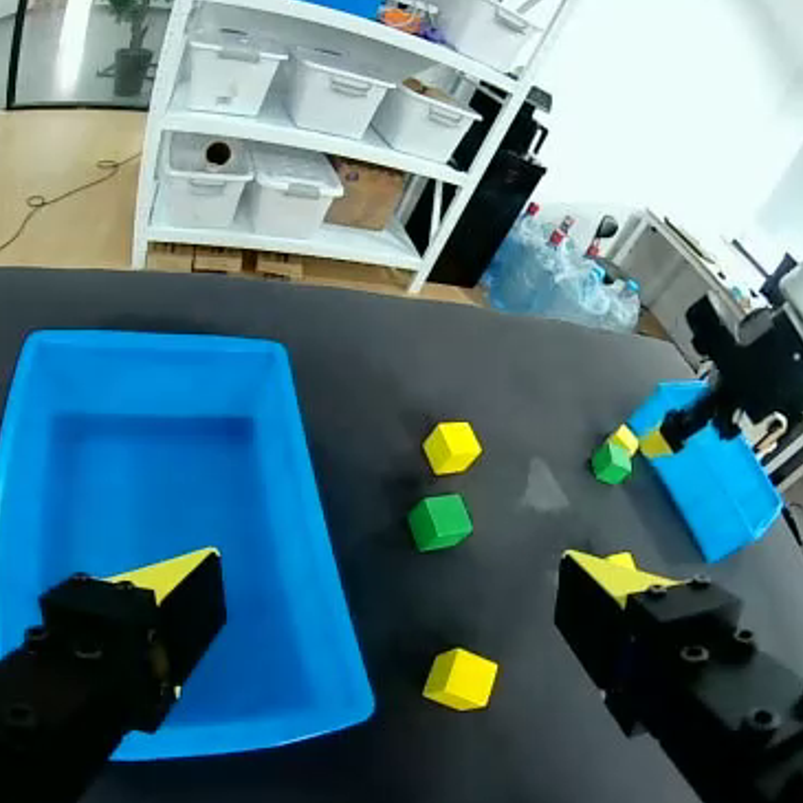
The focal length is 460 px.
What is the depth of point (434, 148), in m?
1.47
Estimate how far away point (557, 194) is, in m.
2.23
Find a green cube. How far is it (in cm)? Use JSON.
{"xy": [438, 520], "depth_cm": 30.4}
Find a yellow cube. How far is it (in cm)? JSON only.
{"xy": [463, 676], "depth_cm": 23.1}
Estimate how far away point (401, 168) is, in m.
1.46
